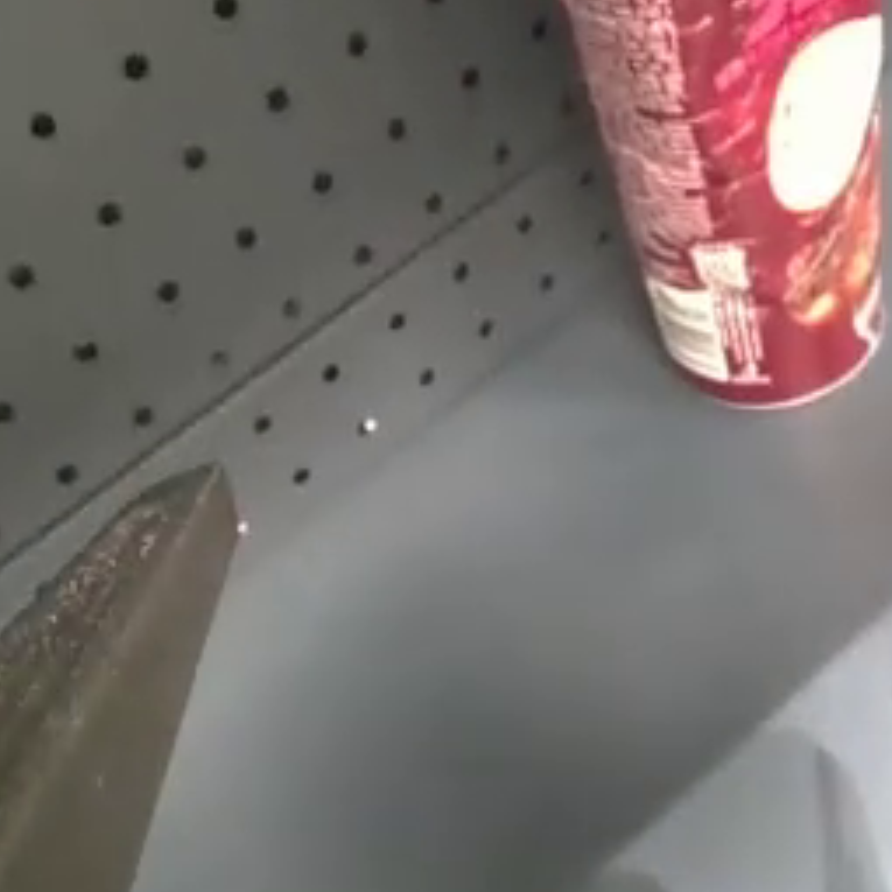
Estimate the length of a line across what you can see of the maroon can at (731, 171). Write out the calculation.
True size ≈ 6.7 cm
Edge pixels: (616, 173), (878, 170)
Size in the image = sqrt((878 - 616)^2 + (173 - 170)^2) = 262 px
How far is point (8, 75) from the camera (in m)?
0.24
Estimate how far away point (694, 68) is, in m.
0.25
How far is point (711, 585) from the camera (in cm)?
31.4
